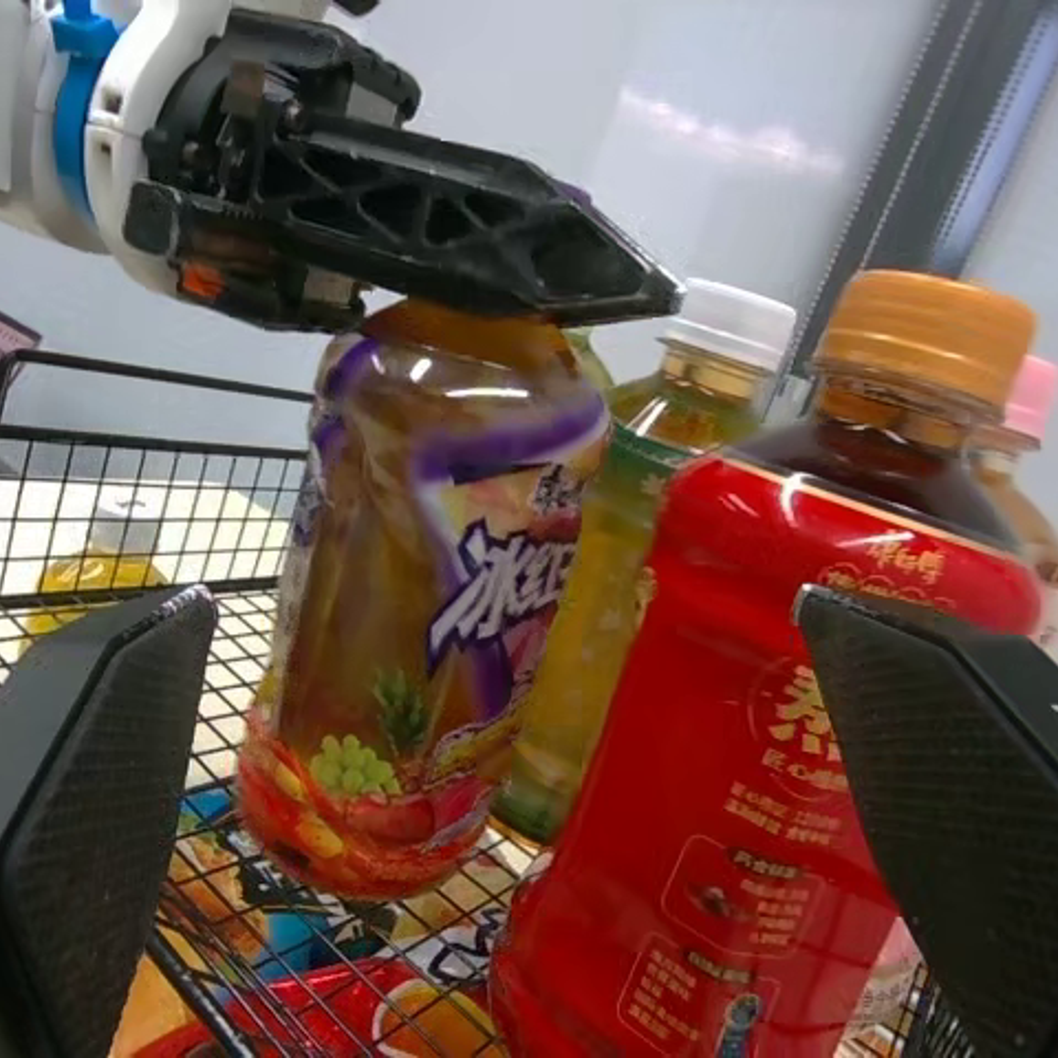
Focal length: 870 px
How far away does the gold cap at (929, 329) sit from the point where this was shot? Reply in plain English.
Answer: Depth: 14.0 cm.
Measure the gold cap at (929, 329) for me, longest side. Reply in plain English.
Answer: I'd say 3.2 cm.
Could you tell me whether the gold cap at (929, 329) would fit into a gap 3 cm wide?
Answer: yes
